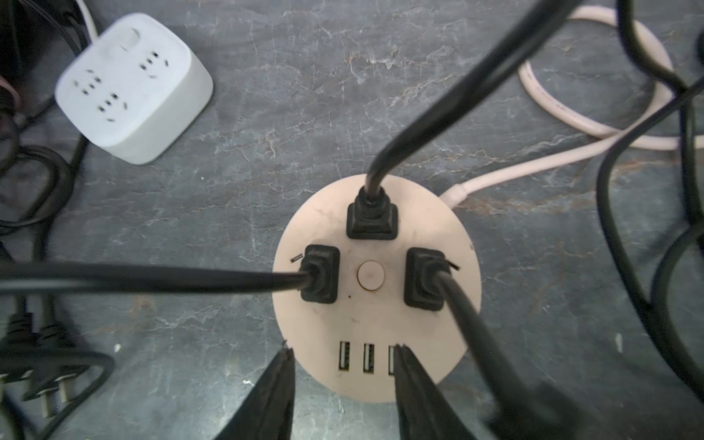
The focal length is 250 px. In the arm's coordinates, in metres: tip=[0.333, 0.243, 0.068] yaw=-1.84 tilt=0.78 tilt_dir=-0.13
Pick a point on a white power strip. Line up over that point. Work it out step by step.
White power strip: pixel (133, 87)
Spot straight below the gripper: (353, 346)
Offset right in the picture ≈ -0.162 m
Offset up in the picture ≈ 0.160 m
Picture right, in the arm's axes = (cos(yaw), sin(yaw)) = (cos(-1.84), sin(-1.84)) = (-0.266, -0.964)
Picture up, in the arm's axes = (-sin(yaw), cos(yaw)) = (0.964, -0.266)
Move = offset right × picture right + offset up × picture up = -0.162 × (-0.266, -0.964) + 0.160 × (0.964, -0.266) = (0.197, 0.114) m
Goal = tip + move = (0.333, 0.243) + (0.197, 0.114) = (0.530, 0.357) m
Length of the move = √(0.197² + 0.114²) = 0.228 m
Lined up before moving (within 0.02 m)? 0.228 ≥ 0.02, so no
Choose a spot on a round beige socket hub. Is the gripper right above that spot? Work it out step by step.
Round beige socket hub: pixel (366, 320)
Spot straight below the gripper: (353, 346)
Offset right in the picture ≈ 0.007 m
Offset up in the picture ≈ 0.011 m
Picture right, in the arm's axes = (cos(yaw), sin(yaw)) = (cos(-1.84), sin(-1.84)) = (-0.266, -0.964)
Picture up, in the arm's axes = (-sin(yaw), cos(yaw)) = (0.964, -0.266)
Move = offset right × picture right + offset up × picture up = 0.007 × (-0.266, -0.964) + 0.011 × (0.964, -0.266) = (0.009, -0.010) m
Goal = tip + move = (0.333, 0.243) + (0.009, -0.010) = (0.342, 0.233) m
Length of the move = √(0.009² + (-0.010)²) = 0.013 m
Lined up (within 0.02 m)? 0.013 < 0.02, so yes
